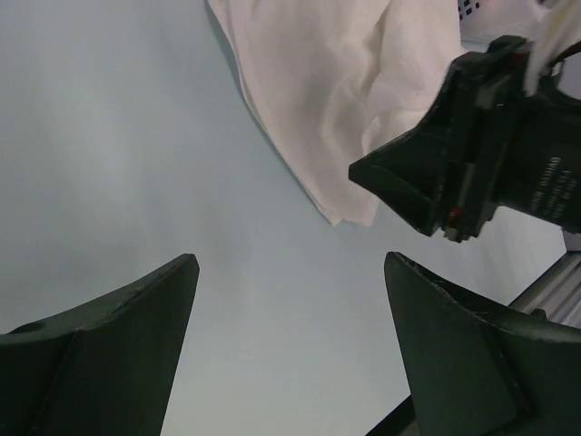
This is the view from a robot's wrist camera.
Operator: Tell me by how much the surface at (355, 297) is farther from the camera than the surface at (231, 191). A rough figure will do.
Robot: ~0.06 m
Operator: the depth at the surface at (321, 132)? A rough figure will do.
Robot: ~0.31 m
Operator: Please give distance of the surface at (335, 354) from the surface at (231, 191). A rough figure will do.
Robot: ~0.16 m
Operator: Can you tell me whether the surface at (335, 354) or the surface at (109, 294) is closer to the camera?
Robot: the surface at (109, 294)
Operator: Checking: how far is the surface at (562, 42) from my camera right now? A rough figure will do.
Robot: ~0.15 m
Operator: Depth estimate for the surface at (38, 164), please. A rough figure will do.
Robot: ~0.19 m
